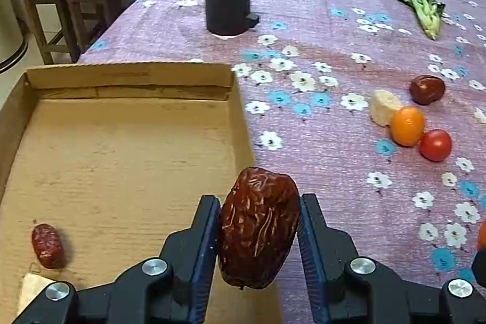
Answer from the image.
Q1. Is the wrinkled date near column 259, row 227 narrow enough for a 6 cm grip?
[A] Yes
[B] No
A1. A

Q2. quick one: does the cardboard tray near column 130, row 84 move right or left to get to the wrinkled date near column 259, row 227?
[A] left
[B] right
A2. B

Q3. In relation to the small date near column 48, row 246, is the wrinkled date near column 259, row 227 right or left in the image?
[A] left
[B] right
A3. B

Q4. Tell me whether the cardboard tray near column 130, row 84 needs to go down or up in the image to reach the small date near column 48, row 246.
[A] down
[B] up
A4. A

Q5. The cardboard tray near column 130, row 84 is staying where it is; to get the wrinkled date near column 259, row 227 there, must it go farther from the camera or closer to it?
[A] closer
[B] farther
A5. B

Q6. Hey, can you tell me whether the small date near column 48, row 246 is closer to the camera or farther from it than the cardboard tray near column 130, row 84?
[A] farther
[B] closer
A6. B

